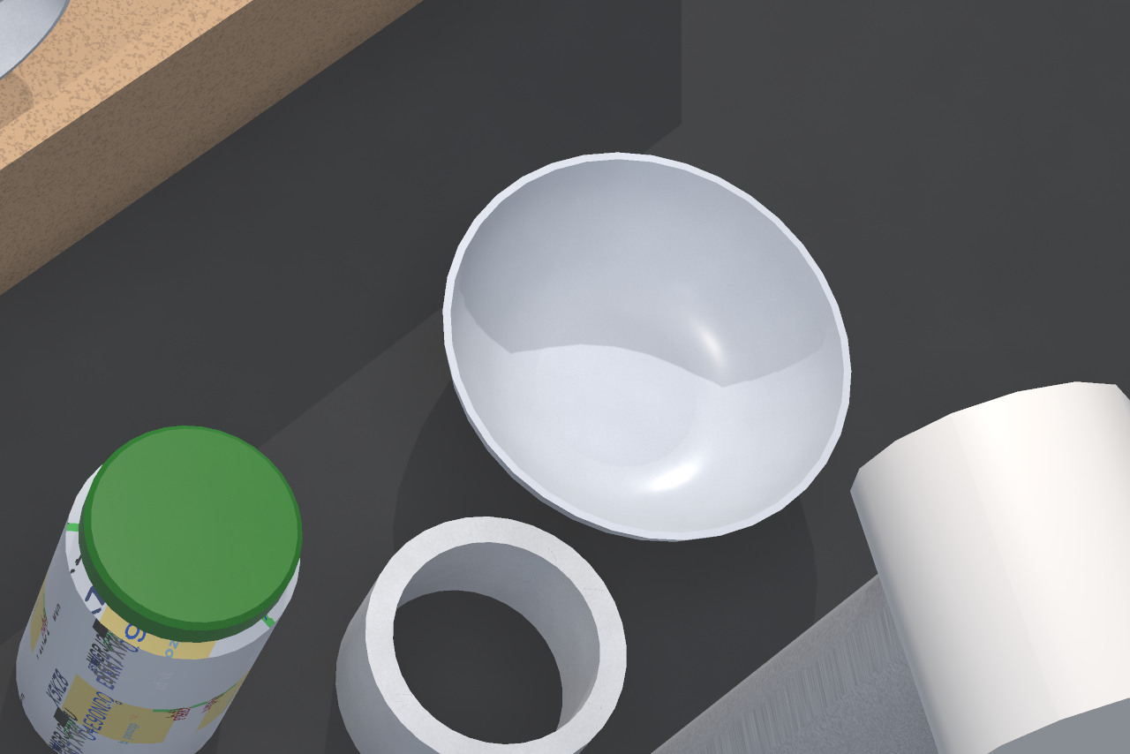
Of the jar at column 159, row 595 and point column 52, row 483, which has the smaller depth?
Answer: The jar at column 159, row 595.
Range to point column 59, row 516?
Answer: 116.3 centimetres.
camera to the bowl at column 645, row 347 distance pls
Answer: 125.7 centimetres.
